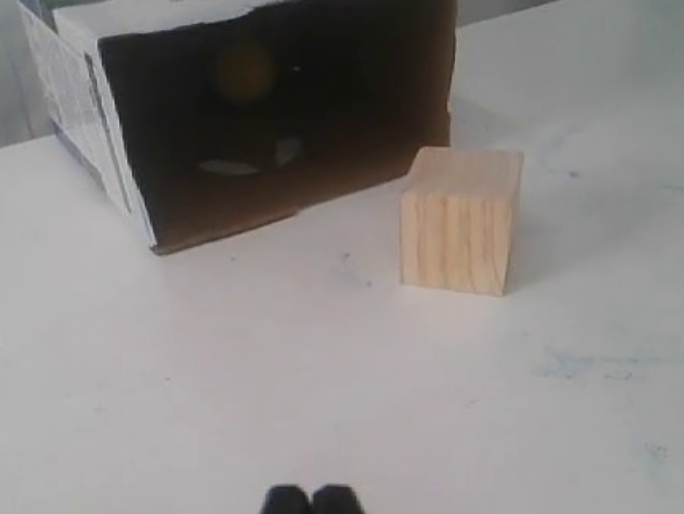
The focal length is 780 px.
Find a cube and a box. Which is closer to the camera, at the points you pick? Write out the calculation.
Cube: at (462, 198), depth ≈ 41.4 cm
Box: at (341, 70), depth ≈ 50.2 cm
Compare the depths: 41.4 < 50.2
Answer: cube
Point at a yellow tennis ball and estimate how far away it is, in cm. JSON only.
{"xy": [245, 66], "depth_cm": 46.5}
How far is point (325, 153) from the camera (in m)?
0.531
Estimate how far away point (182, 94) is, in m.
0.451
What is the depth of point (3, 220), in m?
0.548
